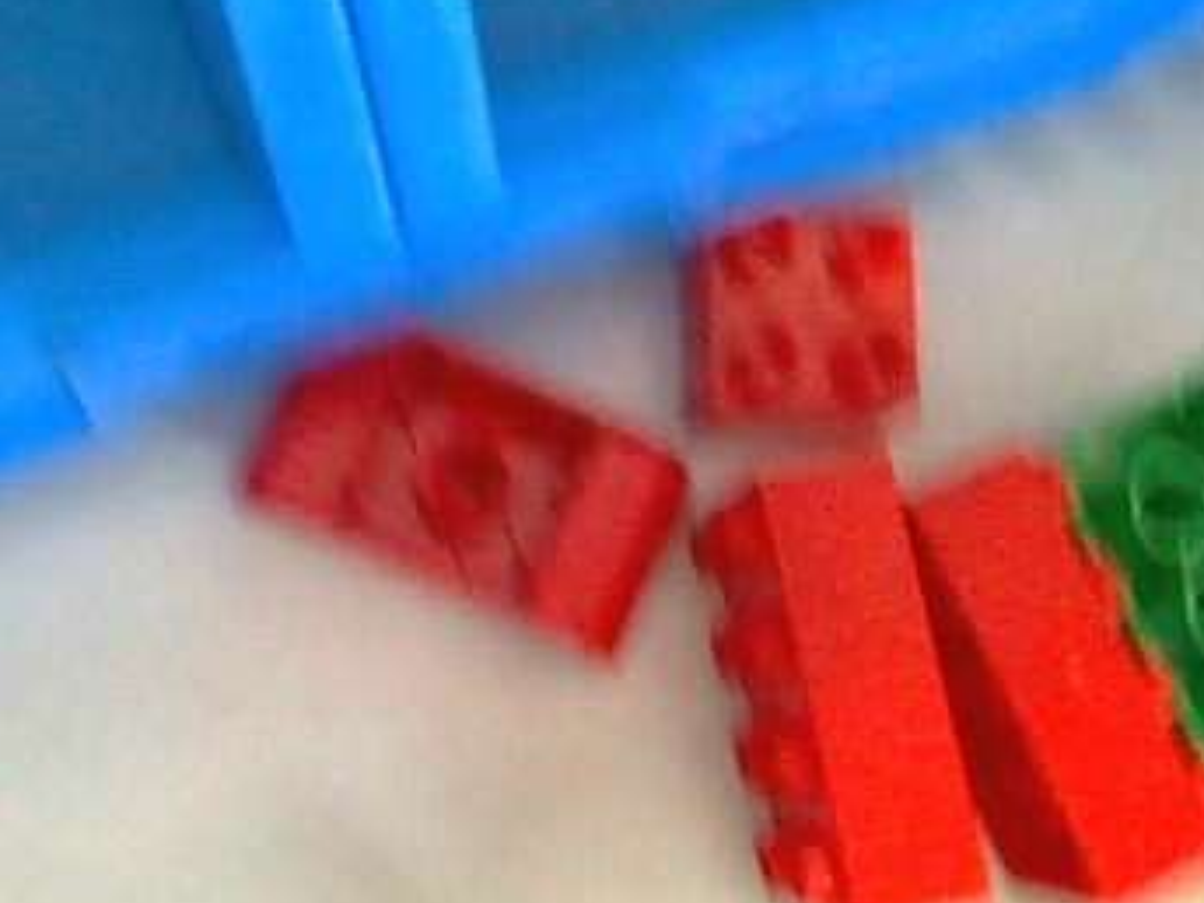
**Question:** Consider the red studded plastic brick at x=404, y=449. Is the red lego at x=1097, y=792 to its right or its left in the image?
**Answer:** right

**Question:** Picture-wise, does getting the red studded plastic brick at x=404, y=449 to the red lego at x=1097, y=792 require moving it down or up?
**Answer:** down

**Question:** Is the red studded plastic brick at x=404, y=449 less wide than 48mm? Return a boolean.
**Answer:** true

